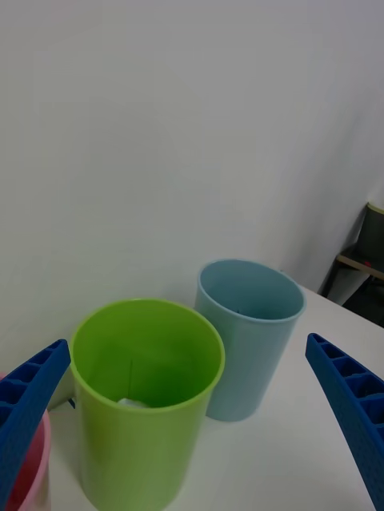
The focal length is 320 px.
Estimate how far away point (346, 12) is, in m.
0.64
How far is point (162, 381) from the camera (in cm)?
46.1
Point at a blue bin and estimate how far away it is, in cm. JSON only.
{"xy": [247, 342], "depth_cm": 42.8}
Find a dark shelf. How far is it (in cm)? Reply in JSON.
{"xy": [368, 255], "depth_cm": 148.8}
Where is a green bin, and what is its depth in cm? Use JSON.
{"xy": [147, 415], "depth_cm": 27.5}
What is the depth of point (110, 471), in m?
0.34
